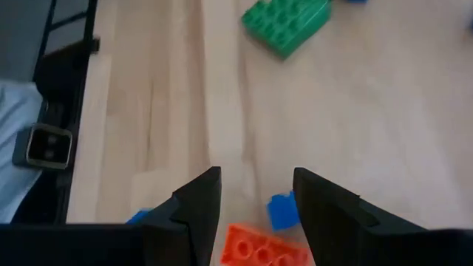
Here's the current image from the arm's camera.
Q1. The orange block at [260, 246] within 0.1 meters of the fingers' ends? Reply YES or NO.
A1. YES

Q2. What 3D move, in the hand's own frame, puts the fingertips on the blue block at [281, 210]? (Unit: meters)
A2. Travel 0.021 meters to the right, 0.057 meters down and 0.046 meters forward.

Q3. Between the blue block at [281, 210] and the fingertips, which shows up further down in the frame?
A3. The blue block at [281, 210] is further down in the frame.

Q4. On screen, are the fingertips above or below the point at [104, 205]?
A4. In the image, the fingertips are above the point at [104, 205].

